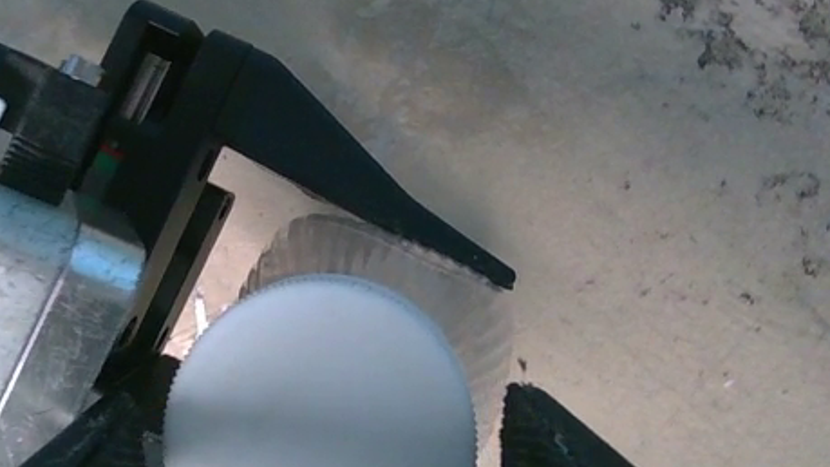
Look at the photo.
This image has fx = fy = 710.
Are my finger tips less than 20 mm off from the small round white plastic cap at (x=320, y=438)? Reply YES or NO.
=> YES.
